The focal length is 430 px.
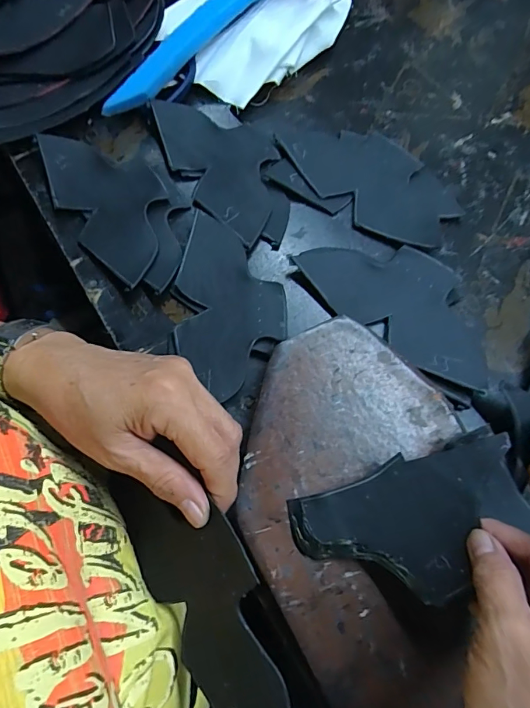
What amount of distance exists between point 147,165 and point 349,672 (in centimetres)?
42.7

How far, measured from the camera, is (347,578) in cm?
29.2

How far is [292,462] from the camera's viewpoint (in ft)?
1.029

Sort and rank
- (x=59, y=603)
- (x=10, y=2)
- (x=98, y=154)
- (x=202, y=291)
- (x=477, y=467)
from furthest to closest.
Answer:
(x=10, y=2), (x=98, y=154), (x=202, y=291), (x=477, y=467), (x=59, y=603)

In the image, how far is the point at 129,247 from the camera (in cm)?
36.8

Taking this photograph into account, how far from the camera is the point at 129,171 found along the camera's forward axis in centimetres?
39.6

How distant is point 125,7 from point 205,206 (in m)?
0.252

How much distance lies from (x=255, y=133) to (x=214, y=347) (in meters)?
0.223

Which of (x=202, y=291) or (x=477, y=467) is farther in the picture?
(x=202, y=291)

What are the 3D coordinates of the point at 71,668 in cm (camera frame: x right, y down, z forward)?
(-8.3, 13.4, 18.0)

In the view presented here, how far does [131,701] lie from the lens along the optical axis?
218 mm

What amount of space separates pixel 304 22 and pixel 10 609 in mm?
508

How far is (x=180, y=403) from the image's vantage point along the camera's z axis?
224 millimetres

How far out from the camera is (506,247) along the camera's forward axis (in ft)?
1.315

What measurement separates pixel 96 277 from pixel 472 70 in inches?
17.08

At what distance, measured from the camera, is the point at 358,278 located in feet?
1.231

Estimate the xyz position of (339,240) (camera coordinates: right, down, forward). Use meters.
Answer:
(0.065, -0.101, 0.392)

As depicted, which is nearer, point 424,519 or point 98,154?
point 424,519

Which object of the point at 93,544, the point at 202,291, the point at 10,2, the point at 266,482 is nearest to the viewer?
the point at 93,544

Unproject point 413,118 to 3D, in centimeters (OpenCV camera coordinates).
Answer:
(14.5, -23.2, 44.1)

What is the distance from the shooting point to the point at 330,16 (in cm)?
43.2

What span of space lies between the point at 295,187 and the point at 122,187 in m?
0.157

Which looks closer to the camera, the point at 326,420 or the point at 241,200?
the point at 326,420
